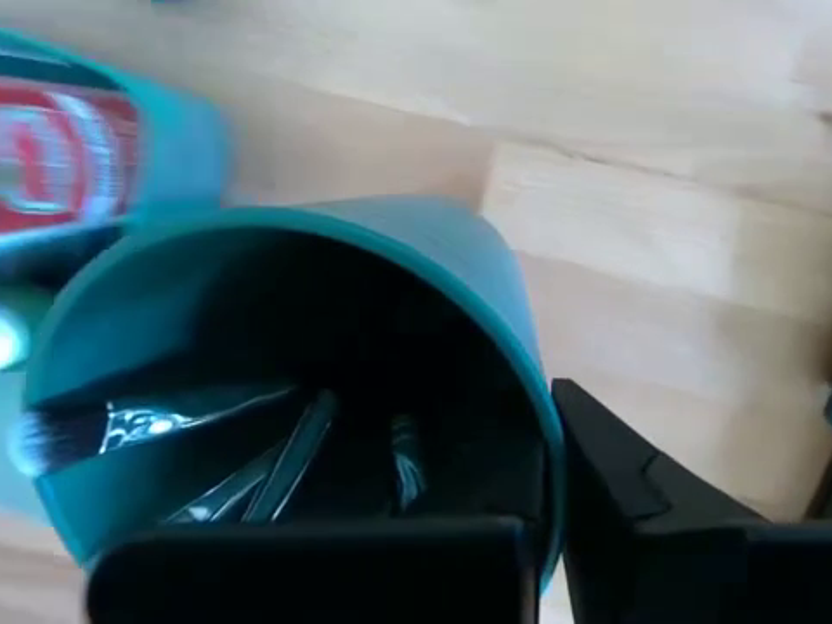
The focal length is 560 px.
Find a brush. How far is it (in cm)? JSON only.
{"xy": [59, 435], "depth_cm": 8.6}
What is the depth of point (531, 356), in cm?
7.8
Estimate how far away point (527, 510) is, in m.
0.060
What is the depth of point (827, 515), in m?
0.264
